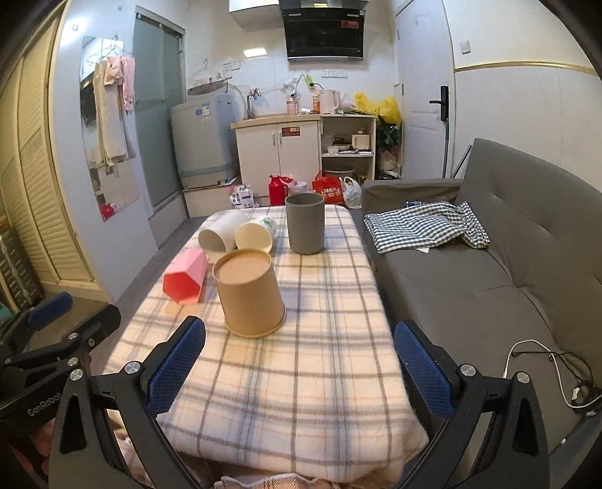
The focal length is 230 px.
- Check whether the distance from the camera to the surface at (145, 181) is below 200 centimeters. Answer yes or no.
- yes
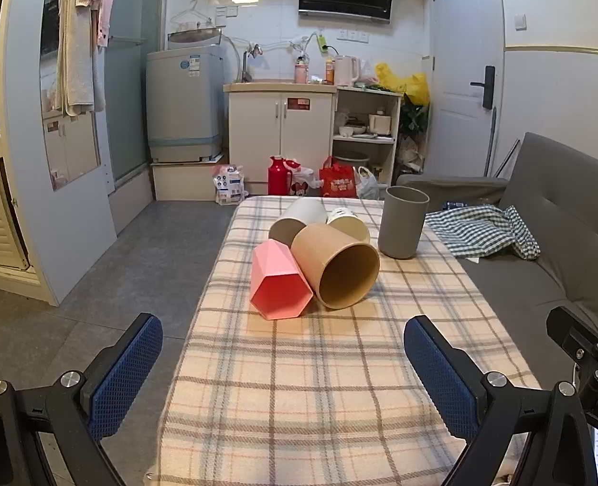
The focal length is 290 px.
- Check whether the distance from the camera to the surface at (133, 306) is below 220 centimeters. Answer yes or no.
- yes
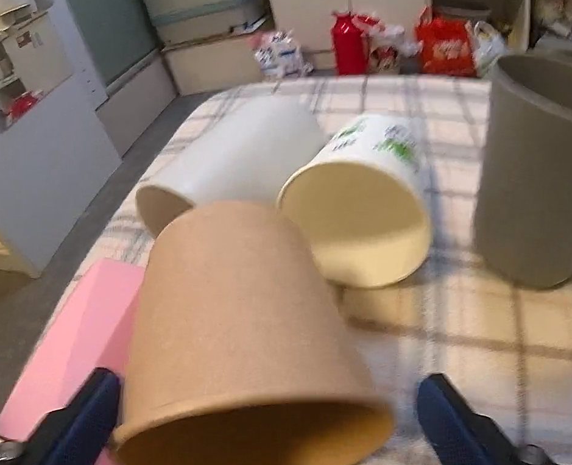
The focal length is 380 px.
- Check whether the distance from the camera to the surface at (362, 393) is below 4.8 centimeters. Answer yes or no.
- no
